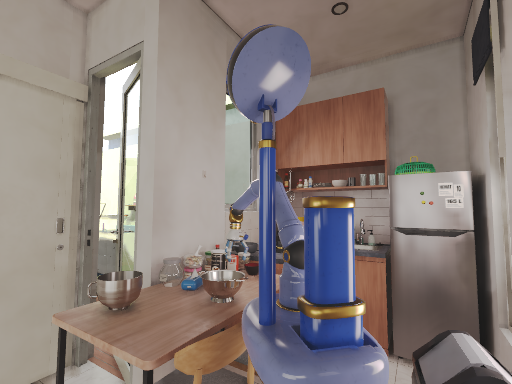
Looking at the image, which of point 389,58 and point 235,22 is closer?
point 235,22

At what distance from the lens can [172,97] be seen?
5.994ft

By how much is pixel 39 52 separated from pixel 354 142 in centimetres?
276.6

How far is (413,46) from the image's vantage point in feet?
8.870

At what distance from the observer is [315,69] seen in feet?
10.350

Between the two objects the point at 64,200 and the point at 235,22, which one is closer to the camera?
the point at 64,200

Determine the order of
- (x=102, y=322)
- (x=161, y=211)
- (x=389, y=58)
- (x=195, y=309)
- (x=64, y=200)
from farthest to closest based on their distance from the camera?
1. (x=389, y=58)
2. (x=64, y=200)
3. (x=161, y=211)
4. (x=195, y=309)
5. (x=102, y=322)

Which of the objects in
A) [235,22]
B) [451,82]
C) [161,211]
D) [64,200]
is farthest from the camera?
[451,82]

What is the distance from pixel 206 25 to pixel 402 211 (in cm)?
221.6

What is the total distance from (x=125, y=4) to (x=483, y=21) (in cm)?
238.9

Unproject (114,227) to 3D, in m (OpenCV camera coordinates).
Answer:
(-2.908, 0.729, 5.403)

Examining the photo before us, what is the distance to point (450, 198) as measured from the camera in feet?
6.542

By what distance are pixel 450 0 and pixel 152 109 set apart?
2480 millimetres

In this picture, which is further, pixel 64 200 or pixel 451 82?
pixel 451 82

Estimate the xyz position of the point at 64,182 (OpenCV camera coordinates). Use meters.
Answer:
(-1.490, -0.074, 2.046)

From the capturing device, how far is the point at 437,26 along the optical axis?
2.408 meters

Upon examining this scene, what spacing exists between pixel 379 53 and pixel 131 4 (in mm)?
2417

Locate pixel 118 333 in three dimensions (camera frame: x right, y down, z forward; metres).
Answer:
(-0.525, 0.540, 1.004)

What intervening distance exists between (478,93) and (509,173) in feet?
3.185

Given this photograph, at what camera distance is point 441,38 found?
2576 mm

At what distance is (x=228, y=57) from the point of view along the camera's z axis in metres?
2.397

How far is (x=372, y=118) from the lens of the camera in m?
2.586

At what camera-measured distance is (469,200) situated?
6.380 feet
